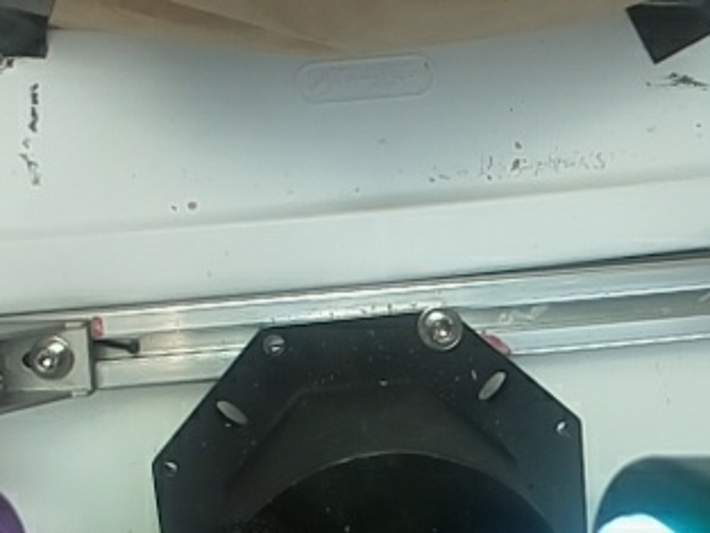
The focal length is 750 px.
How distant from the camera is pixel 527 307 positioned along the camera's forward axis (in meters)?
0.275

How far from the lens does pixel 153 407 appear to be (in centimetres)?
26.2

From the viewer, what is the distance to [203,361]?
0.259 metres

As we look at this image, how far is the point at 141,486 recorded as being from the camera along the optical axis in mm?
260

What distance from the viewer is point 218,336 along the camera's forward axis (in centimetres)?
26.0
